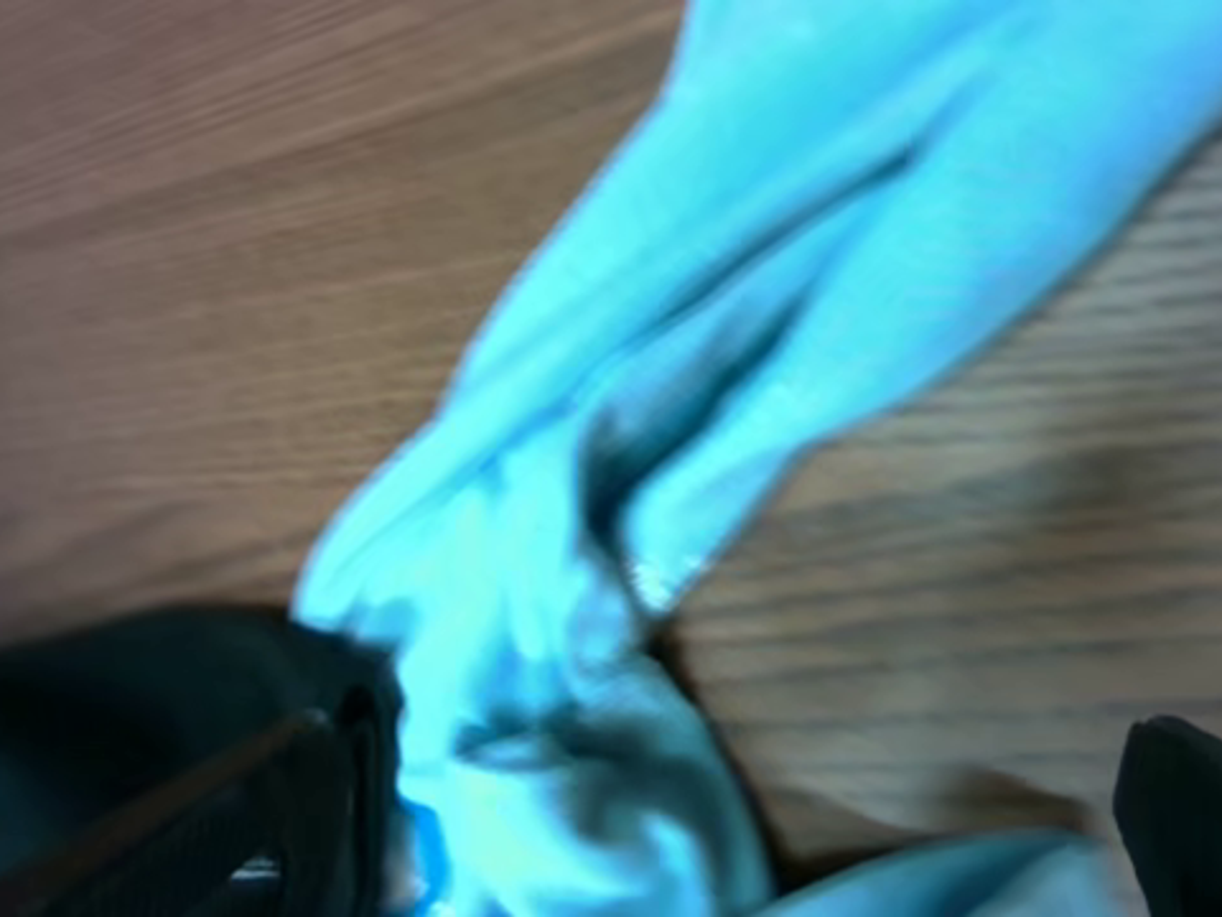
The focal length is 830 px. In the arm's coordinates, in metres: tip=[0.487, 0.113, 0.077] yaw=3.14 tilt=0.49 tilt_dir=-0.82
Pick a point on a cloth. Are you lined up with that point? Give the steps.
Cloth: at (889, 154)
Going straight down, the gripper lands at: (872, 594)
Gap right in the image ~ 0.003 m
Gap up in the image ~ 0.089 m
Image right, in the arm's axes = (cos(yaw), sin(yaw)) = (cos(3.14), sin(3.14)) = (-1.000, 0.002)
Image up, in the arm's axes = (-sin(yaw), cos(yaw)) = (-0.002, -1.000)
Move = gap right * image right + gap up * image up = 0.003 * (-1.000, 0.002) + 0.089 * (-0.002, -1.000) = (-0.003, -0.089) m
Goal = tip + move = (0.487, 0.113) + (-0.003, -0.089) = (0.484, 0.024) m
Distance to move = sqrt((-0.003)**2 + (-0.089)**2) = 0.089 m
Lined up (within 0.02 m)? 0.089 >= 0.02, so no
